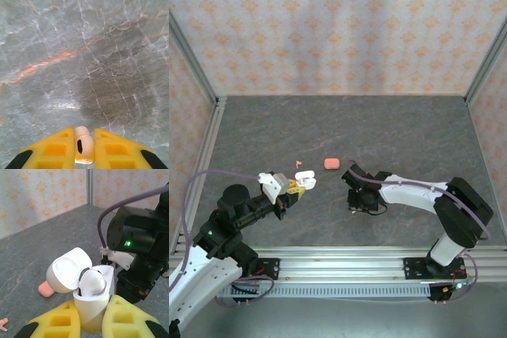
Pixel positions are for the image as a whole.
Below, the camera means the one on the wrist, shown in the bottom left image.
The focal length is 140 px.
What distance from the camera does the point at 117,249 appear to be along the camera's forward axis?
21.0cm

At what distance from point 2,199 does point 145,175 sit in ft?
2.177

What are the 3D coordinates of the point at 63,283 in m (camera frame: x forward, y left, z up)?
(0.075, 0.011, -0.016)

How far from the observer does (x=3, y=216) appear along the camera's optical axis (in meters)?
0.600

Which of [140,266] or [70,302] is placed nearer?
[70,302]

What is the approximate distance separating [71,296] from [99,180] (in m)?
0.754

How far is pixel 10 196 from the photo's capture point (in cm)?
58.8

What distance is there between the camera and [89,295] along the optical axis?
78 mm

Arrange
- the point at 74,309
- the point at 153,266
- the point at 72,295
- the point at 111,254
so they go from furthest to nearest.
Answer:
the point at 72,295, the point at 111,254, the point at 153,266, the point at 74,309

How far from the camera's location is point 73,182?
2.643ft

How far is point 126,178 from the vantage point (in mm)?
737

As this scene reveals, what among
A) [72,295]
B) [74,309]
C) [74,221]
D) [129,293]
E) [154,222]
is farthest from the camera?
[74,221]

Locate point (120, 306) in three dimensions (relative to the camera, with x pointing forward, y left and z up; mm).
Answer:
(74, -19, -28)

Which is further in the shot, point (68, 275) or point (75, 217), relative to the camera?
point (75, 217)

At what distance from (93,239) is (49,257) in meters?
0.202

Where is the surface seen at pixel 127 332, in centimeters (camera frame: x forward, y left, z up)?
(5.6, -1.8, -3.3)

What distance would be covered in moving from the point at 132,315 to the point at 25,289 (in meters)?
0.392

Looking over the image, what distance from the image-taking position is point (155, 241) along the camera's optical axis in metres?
0.222

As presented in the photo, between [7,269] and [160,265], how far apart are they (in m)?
0.453

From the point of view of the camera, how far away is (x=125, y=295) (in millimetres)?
293

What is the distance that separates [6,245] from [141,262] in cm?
53.7

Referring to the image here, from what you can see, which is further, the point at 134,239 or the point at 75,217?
the point at 75,217

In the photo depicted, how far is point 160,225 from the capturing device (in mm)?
194
